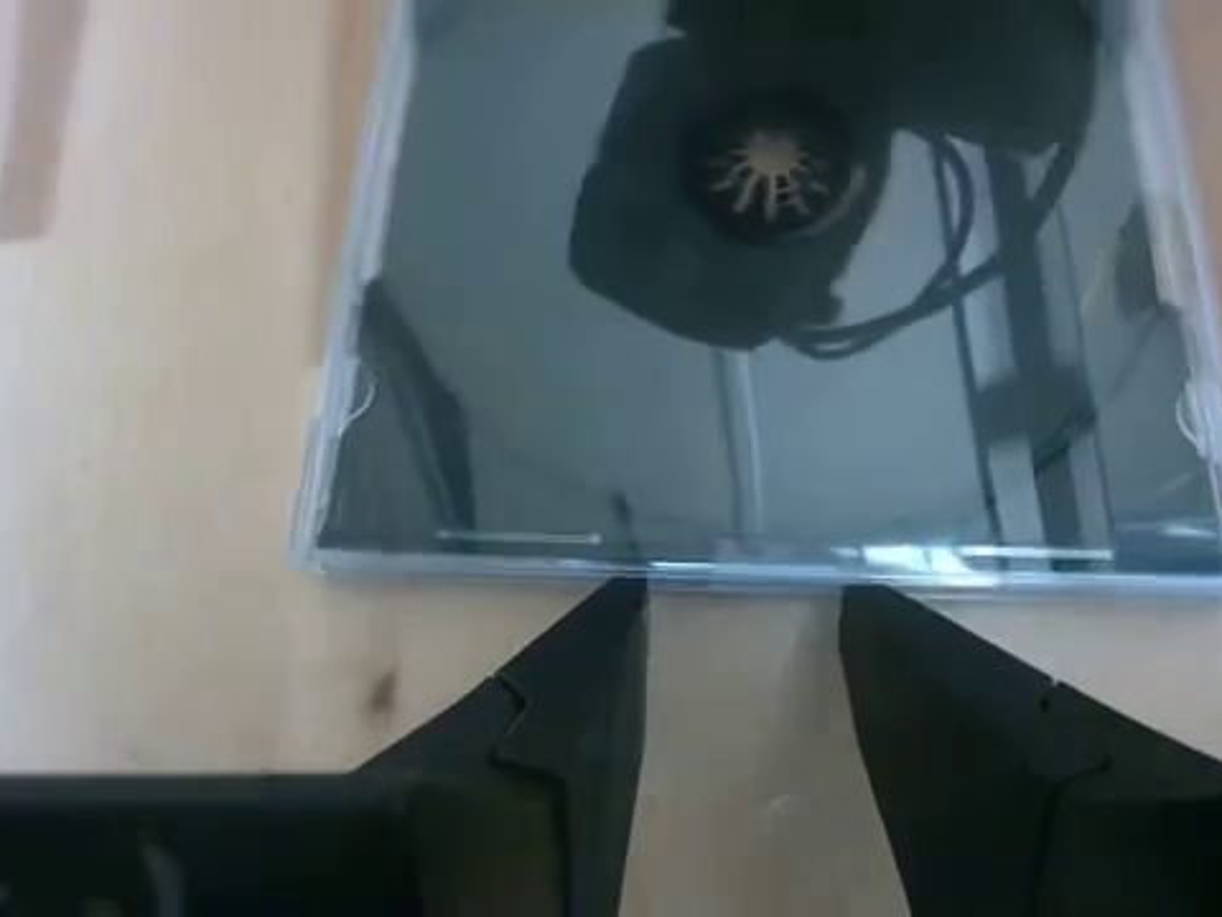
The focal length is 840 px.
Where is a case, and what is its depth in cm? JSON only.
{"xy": [777, 332], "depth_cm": 12.8}
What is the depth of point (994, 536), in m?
0.12
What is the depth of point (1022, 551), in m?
0.12
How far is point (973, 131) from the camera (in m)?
0.14
